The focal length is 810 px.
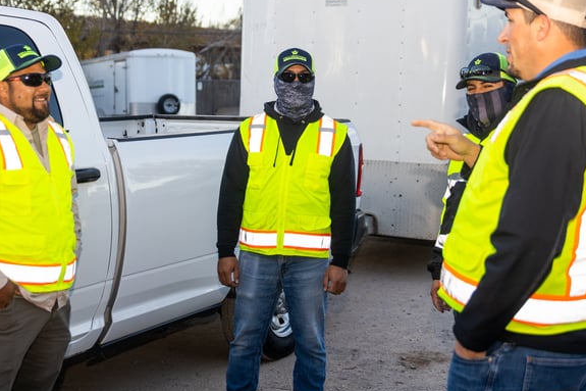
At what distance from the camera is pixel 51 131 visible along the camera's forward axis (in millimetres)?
3209

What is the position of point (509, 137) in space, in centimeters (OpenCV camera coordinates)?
(55, -15, 208)

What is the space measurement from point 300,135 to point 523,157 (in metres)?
1.99

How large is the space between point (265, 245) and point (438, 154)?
51.4 inches

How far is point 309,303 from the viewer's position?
4.00 meters

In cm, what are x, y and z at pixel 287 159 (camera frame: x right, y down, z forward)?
(-2, -17, 387)

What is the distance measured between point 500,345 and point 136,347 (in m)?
3.98

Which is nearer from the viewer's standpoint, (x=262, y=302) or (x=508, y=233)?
(x=508, y=233)

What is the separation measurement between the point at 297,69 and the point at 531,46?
1819 mm

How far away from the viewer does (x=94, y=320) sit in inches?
158

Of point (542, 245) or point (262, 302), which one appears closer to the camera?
point (542, 245)

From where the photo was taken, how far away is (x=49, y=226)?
3.03m

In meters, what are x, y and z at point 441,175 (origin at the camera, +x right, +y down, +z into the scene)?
(1.38, -0.19, 7.60)

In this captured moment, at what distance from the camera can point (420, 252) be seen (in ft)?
31.0

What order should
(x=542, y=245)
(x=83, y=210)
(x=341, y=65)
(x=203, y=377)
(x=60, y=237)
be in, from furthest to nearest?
(x=341, y=65) > (x=203, y=377) > (x=83, y=210) > (x=60, y=237) > (x=542, y=245)

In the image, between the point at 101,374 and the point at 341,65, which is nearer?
the point at 101,374

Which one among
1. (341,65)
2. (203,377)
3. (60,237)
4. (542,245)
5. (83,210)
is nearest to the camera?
(542,245)

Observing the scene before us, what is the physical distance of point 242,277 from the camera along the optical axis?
3999 mm

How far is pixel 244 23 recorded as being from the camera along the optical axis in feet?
28.2

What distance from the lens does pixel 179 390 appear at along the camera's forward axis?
16.2ft

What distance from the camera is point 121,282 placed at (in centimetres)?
409

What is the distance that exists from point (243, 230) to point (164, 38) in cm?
2530

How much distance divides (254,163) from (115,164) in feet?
2.29
